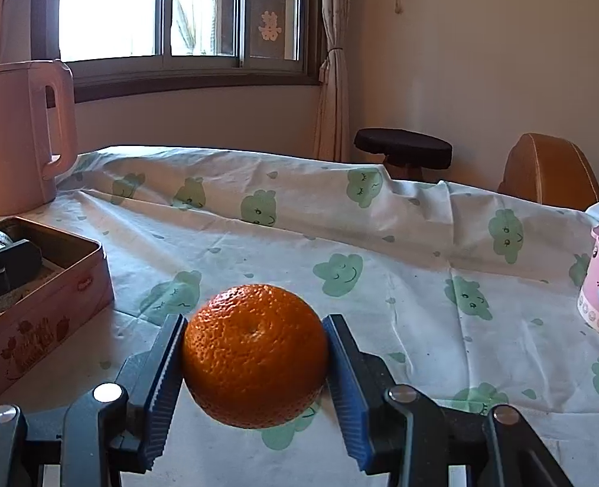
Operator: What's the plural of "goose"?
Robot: It's "geese".
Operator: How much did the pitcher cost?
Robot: Can't tell from the photo.
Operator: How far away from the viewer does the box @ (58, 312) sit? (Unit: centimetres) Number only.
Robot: 20.9
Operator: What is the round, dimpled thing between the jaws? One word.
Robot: Orange
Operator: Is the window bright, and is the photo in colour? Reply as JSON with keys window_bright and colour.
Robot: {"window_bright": true, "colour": true}
